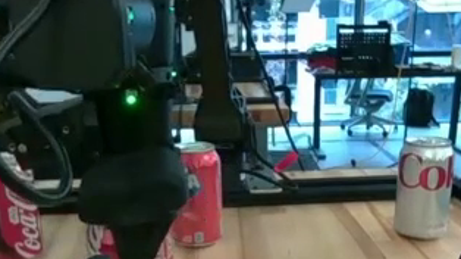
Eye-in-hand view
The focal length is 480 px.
Operator: Viewing this photo on a small screen that starts at the top and scrolls down, which of the white can at <425, 164> or the red Coca-Cola can at <8, 215> comes into view first?
Robot: the white can
Operator: To slip past the white can at <425, 164> without contact, should the gripper travel along the left or right part of the frame?
Robot: left
Operator: If you sort the white can at <425, 164> and the red Coca-Cola can at <8, 215> by negative x ascending, which is at index 0, the white can at <425, 164> or the red Coca-Cola can at <8, 215>?
Robot: the white can
